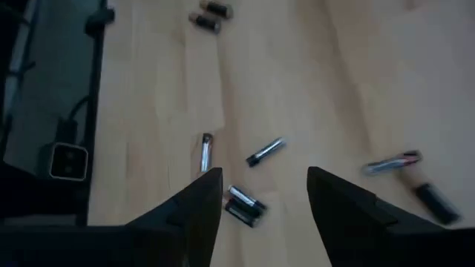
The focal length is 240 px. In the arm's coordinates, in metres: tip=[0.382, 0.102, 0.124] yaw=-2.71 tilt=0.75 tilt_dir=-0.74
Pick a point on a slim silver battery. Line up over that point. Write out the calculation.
Slim silver battery: pixel (206, 145)
Spot straight below the gripper: (298, 195)
Offset right in the picture ≈ -0.093 m
Offset up in the picture ≈ 0.055 m
Picture right, in the arm's axes = (cos(yaw), sin(yaw)) = (cos(-2.71), sin(-2.71)) = (-0.908, -0.418)
Picture up, in the arm's axes = (-sin(yaw), cos(yaw)) = (0.418, -0.908)
Move = offset right · picture right + offset up · picture up = -0.093 · (-0.908, -0.418) + 0.055 · (0.418, -0.908) = (0.107, -0.011) m
Target = tip + move = (0.382, 0.102) + (0.107, -0.011) = (0.489, 0.091) m
Distance to move = √(0.107² + (-0.011)²) = 0.108 m
Lined up already (within 0.02 m)? 0.108 ≥ 0.02, so no
